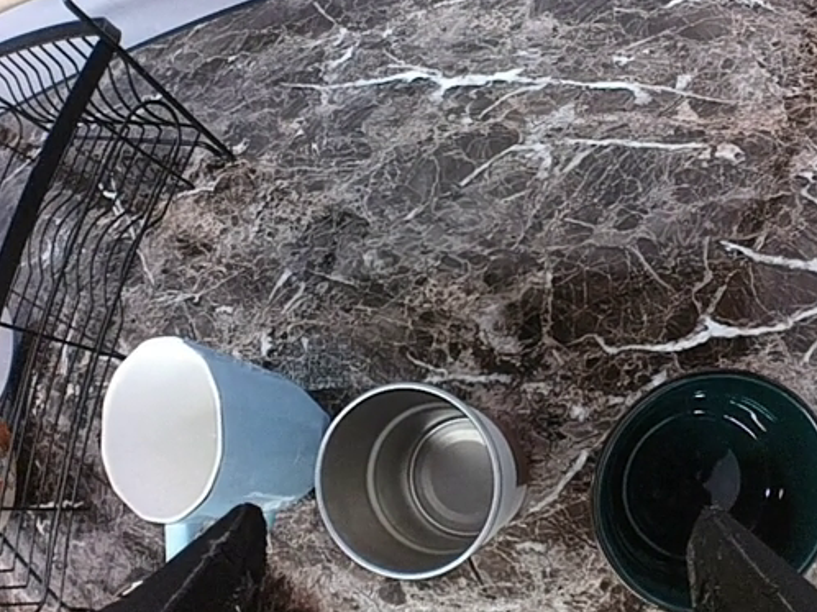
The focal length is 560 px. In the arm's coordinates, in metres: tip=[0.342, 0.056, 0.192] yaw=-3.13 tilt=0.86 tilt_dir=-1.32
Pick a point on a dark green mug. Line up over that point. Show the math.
Dark green mug: at (727, 438)
Going straight down, the gripper lands at: (580, 496)
Offset right in the image ≈ 0.071 m
Offset up in the image ≈ 0.023 m
Image right, in the arm's axes = (cos(yaw), sin(yaw)) = (cos(-3.13), sin(-3.13)) = (-1.000, -0.012)
Image up, in the arm's axes = (-sin(yaw), cos(yaw)) = (0.012, -1.000)
Move = offset right × image right + offset up × image up = 0.071 × (-1.000, -0.012) + 0.023 × (0.012, -1.000) = (-0.071, -0.024) m
New position = tip + move = (0.342, 0.056) + (-0.071, -0.024) = (0.271, 0.032) m
Length of the move = √((-0.071)² + (-0.024)²) = 0.075 m
Already lined up (within 0.02 m)? 0.075 ≥ 0.02, so no
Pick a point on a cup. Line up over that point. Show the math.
Cup: at (169, 430)
Going straight down, the gripper lands at: (580, 496)
Offset right in the image ≈ -0.190 m
Offset up in the image ≈ 0.025 m
Image right, in the arm's axes = (cos(yaw), sin(yaw)) = (cos(-3.13), sin(-3.13)) = (-1.000, -0.012)
Image up, in the arm's axes = (-sin(yaw), cos(yaw)) = (0.012, -1.000)
Move = offset right × image right + offset up × image up = -0.190 × (-1.000, -0.012) + 0.025 × (0.012, -1.000) = (0.190, -0.023) m
New position = tip + move = (0.342, 0.056) + (0.190, -0.023) = (0.532, 0.033) m
Length of the move = √(0.190² + (-0.023)²) = 0.191 m
Already lined up (within 0.02 m)? 0.191 ≥ 0.02, so no
